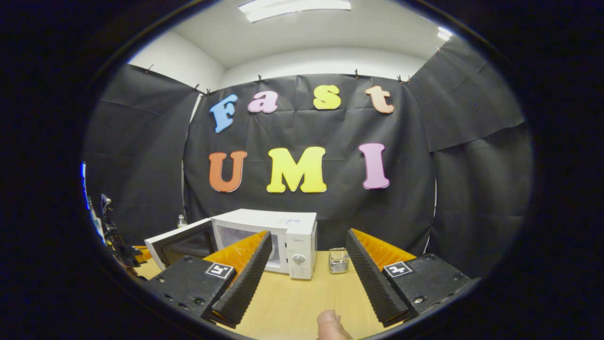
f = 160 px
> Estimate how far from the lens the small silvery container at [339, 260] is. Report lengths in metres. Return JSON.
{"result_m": 0.502}
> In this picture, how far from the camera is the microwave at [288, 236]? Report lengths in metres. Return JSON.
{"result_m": 0.436}
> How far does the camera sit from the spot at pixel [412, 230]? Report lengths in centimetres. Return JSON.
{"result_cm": 67.5}
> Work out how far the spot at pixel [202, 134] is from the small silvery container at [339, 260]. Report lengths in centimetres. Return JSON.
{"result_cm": 123.1}
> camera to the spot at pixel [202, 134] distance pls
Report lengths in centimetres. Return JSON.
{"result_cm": 91.7}
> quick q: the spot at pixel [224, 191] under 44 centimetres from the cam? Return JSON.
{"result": false}
